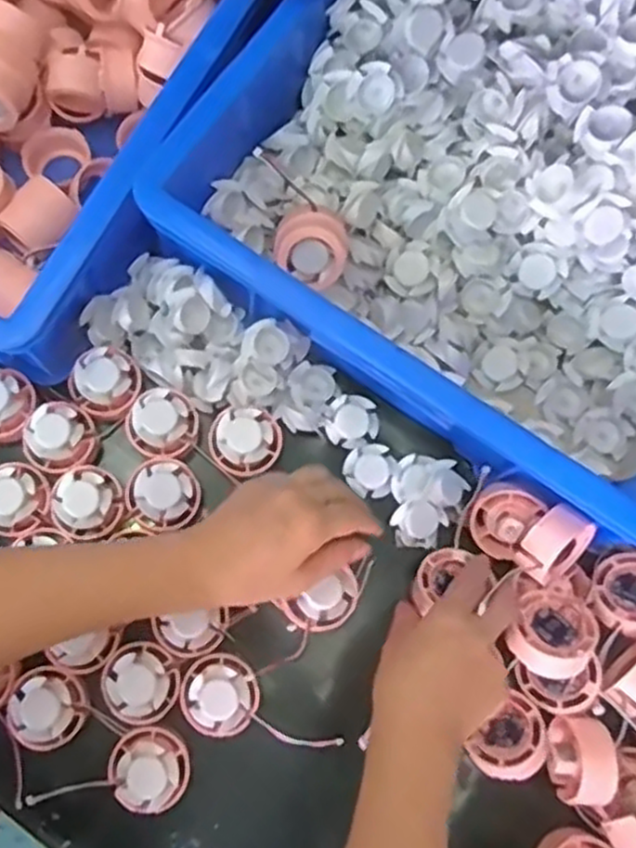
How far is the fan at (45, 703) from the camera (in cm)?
51.5
